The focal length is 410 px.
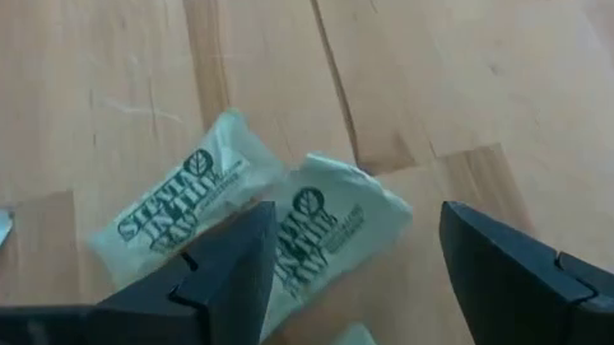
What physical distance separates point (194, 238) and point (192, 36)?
69 millimetres

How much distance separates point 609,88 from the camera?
12.3 cm

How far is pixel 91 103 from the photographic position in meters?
0.139

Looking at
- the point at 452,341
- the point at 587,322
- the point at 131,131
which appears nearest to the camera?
the point at 587,322

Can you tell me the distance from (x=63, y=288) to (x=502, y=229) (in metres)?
0.120

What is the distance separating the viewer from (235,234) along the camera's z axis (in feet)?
0.273

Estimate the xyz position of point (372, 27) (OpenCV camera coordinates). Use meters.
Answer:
(0.022, -0.049, 0.136)

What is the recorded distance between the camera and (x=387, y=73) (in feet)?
0.431

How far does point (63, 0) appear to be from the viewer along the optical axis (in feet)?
0.493

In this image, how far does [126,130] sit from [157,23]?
0.040 metres

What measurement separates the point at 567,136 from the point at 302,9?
9.4cm

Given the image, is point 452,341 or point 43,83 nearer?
point 452,341

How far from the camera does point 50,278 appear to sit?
4.94 inches

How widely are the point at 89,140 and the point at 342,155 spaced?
0.081 m

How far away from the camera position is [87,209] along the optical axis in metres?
0.130

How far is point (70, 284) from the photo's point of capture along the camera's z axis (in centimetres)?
12.5

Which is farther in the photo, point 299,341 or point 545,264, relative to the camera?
point 299,341

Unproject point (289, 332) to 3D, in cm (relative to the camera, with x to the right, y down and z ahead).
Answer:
(-0.4, 4.4, 11.6)

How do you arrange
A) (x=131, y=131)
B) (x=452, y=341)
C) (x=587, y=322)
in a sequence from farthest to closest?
(x=131, y=131)
(x=452, y=341)
(x=587, y=322)

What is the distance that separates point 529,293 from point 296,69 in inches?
3.72

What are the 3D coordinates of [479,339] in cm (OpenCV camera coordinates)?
(3.7, 3.5, 8.7)

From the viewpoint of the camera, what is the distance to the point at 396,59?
5.21 inches

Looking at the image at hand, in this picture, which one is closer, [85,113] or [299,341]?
[299,341]
